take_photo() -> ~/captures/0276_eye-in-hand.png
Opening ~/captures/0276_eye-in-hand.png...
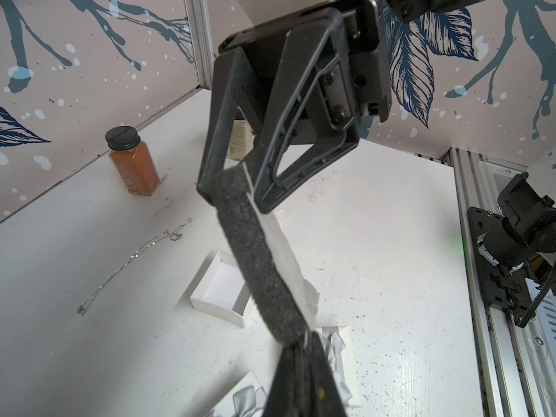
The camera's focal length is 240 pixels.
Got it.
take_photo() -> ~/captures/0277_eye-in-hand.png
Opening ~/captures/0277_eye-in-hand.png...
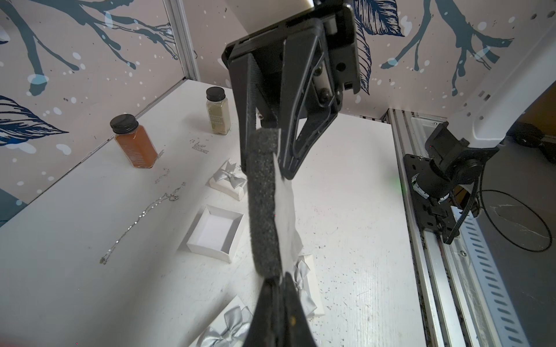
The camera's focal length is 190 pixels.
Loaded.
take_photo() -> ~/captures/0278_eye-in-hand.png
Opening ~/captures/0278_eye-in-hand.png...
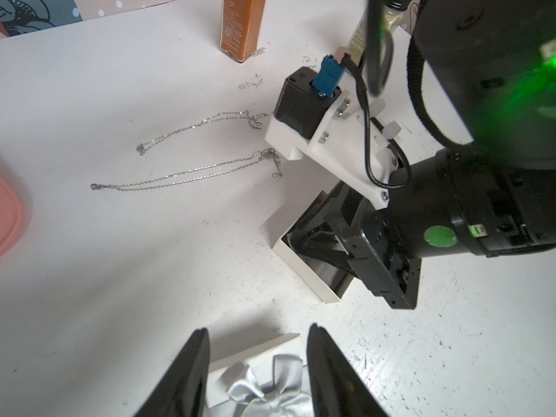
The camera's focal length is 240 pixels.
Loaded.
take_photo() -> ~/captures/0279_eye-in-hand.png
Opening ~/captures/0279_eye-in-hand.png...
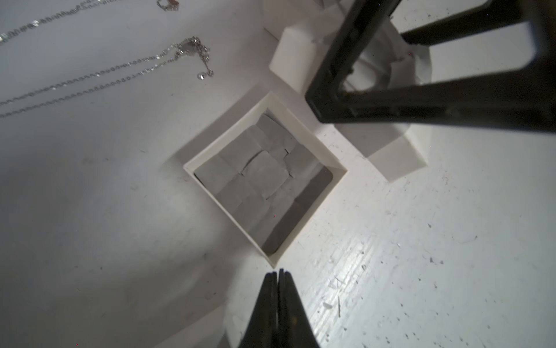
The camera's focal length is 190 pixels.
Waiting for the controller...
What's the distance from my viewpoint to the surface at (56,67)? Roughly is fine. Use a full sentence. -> Along the camera's viewing axis, the surface at (56,67) is 14 centimetres out.
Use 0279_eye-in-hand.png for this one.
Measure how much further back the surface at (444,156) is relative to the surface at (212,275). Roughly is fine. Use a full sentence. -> Behind the surface at (212,275), at a greater camera distance, sits the surface at (444,156), by 6 centimetres.
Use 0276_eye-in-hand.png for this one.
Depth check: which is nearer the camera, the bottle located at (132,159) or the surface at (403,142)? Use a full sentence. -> Looking at the bottle located at (132,159) and the surface at (403,142), what sits nearer the lens is the bottle located at (132,159).
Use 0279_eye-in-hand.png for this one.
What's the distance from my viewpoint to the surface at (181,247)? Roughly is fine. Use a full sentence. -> The surface at (181,247) appears at a camera distance of 12 centimetres.
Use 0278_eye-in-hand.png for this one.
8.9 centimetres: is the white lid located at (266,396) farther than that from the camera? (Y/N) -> Y
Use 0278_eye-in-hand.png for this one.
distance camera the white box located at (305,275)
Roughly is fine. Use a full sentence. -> In camera coordinates, the white box located at (305,275) has a depth of 23 centimetres.
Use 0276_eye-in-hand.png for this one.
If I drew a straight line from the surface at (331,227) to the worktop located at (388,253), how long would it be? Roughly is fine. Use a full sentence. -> The 3D distance between the surface at (331,227) and the worktop located at (388,253) comes to 10 centimetres.
